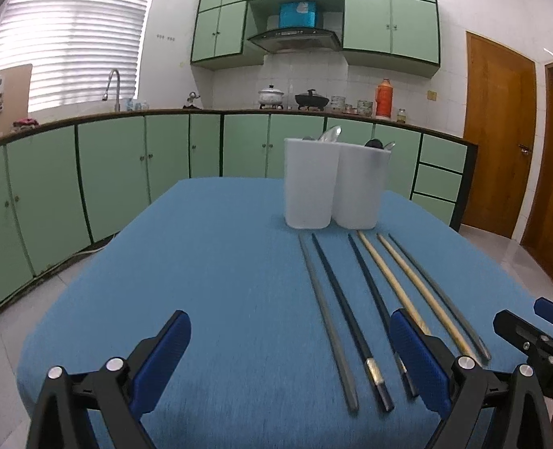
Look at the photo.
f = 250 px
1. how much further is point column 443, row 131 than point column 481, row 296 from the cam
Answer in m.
1.60 metres
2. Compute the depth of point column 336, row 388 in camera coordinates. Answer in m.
0.12 metres
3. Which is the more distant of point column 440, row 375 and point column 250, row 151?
point column 250, row 151
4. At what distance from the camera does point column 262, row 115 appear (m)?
1.93 metres
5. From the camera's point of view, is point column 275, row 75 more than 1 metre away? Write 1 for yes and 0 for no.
1
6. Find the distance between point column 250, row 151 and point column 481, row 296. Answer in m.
2.07 metres
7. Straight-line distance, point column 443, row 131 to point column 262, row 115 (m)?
1.66 metres
